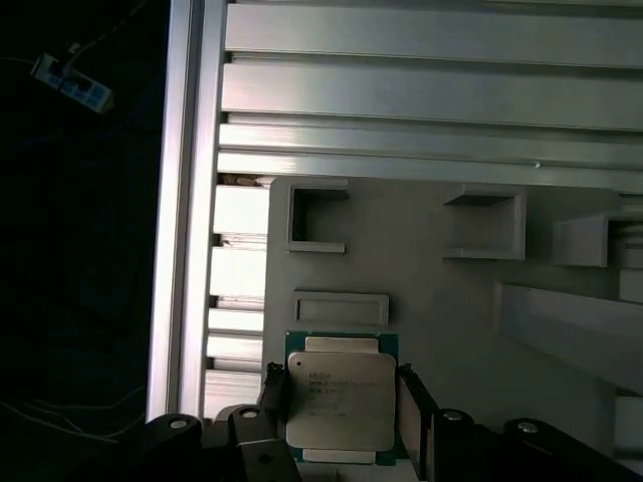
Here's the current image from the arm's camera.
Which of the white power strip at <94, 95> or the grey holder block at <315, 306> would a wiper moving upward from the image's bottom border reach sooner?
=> the grey holder block
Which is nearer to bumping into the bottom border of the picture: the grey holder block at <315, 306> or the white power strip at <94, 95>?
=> the grey holder block
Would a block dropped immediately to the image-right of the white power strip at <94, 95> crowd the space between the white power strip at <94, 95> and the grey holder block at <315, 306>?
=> yes
